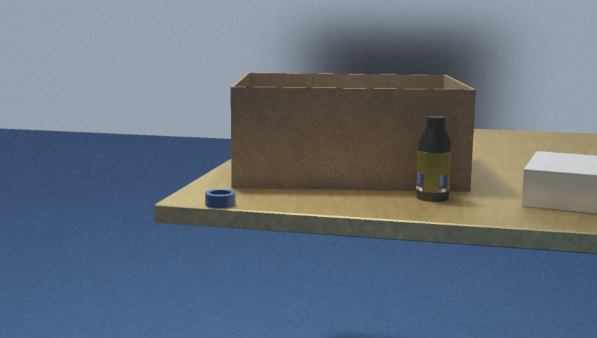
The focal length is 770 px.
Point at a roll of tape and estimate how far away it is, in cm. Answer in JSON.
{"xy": [220, 198], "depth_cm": 116.5}
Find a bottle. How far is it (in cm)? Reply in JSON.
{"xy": [434, 161], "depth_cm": 120.6}
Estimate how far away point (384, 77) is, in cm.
155.2
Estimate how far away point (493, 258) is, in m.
3.20
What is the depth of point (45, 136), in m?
6.15
